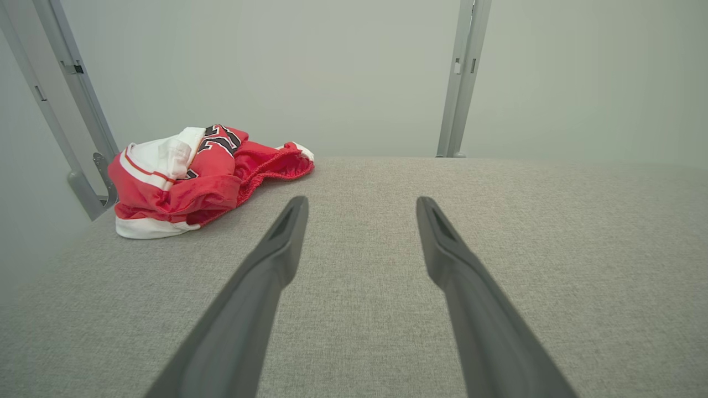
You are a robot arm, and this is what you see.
Which is further into the scene, the surface at 639,79 or the surface at 255,173?
the surface at 639,79
Which is further into the scene, the surface at 615,214 or the surface at 629,347?
the surface at 615,214
Which is further into the scene, the surface at 481,361 or the surface at 313,40?
the surface at 313,40
How far into the scene is the surface at 484,280, counting from the camera? A rough figure will do.
7 centimeters
Give an estimate of the distance between the surface at 629,347 and the surface at 481,361. A rough figure will do.
22 centimeters
